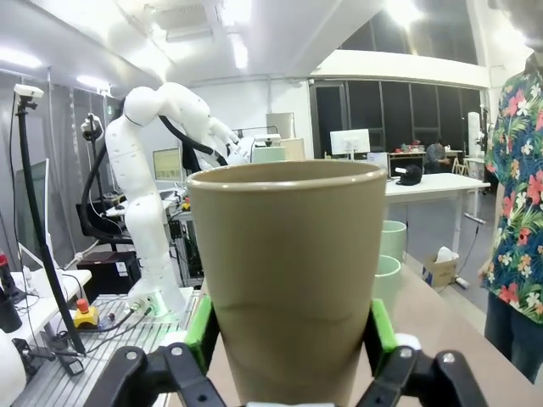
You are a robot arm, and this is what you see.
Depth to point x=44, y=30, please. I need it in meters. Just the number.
1.911
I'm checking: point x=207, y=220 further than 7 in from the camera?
no
